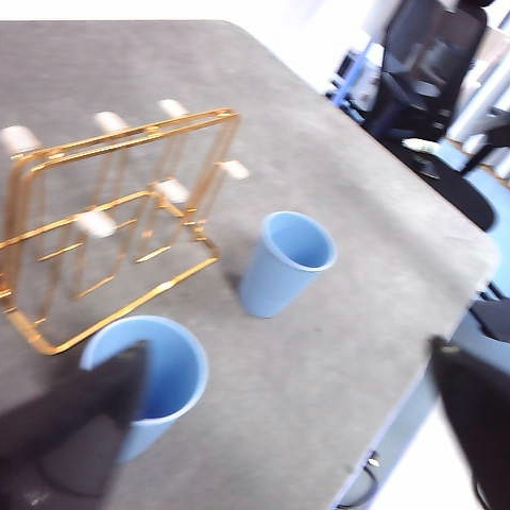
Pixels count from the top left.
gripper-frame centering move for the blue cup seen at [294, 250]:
right 0.2 inches, then down 4.5 inches
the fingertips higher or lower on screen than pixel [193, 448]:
higher
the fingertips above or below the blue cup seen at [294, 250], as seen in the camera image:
below
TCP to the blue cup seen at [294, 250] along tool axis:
15.7 inches
